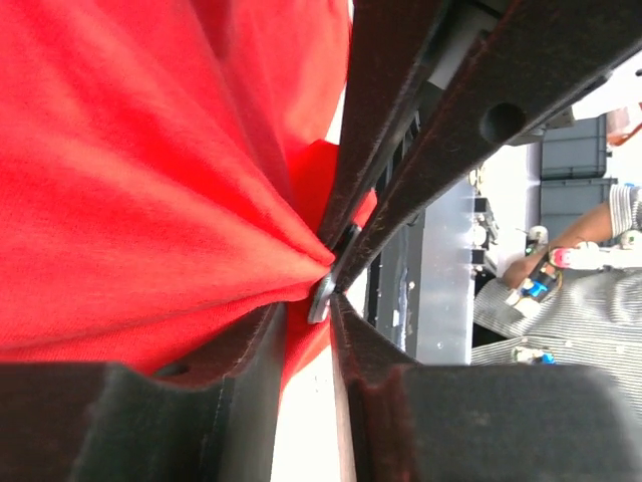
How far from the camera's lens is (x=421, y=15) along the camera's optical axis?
0.241ft

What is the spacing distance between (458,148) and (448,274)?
1.828 feet

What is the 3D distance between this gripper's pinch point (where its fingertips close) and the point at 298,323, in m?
0.011

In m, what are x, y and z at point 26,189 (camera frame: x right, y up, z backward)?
(-0.067, 0.013, -0.088)

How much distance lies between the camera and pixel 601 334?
866 mm

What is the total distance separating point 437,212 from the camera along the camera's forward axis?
53.4 cm

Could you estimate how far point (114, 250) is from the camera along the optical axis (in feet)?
0.320

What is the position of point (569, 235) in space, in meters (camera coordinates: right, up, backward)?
(0.653, 0.028, -1.035)

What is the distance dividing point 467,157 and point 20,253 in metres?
0.101

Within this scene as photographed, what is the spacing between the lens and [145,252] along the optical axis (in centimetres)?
10.2

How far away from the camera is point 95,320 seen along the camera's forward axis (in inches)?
3.70

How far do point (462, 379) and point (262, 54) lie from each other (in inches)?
6.69

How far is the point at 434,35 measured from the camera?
7.7 cm

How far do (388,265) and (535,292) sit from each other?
0.744 m

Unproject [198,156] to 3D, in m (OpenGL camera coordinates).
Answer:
(-0.036, 0.026, -0.112)

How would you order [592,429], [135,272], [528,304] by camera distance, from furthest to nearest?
[528,304] > [135,272] > [592,429]

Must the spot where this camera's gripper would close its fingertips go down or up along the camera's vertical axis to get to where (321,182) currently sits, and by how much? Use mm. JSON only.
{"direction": "up", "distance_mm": 49}

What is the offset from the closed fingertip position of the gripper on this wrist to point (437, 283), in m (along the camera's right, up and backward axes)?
(0.165, -0.034, -0.395)

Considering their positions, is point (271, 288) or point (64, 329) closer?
point (64, 329)

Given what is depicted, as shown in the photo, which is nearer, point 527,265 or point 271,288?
point 271,288

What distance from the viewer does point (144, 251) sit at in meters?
0.102

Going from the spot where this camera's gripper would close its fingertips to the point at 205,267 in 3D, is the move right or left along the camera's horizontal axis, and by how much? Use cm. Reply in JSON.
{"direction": "left", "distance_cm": 2.7}

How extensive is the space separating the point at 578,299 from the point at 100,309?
3.555 ft

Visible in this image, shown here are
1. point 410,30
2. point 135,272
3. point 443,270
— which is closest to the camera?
point 410,30

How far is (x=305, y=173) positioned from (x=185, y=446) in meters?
0.149

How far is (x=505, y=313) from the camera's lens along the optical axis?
0.978 meters
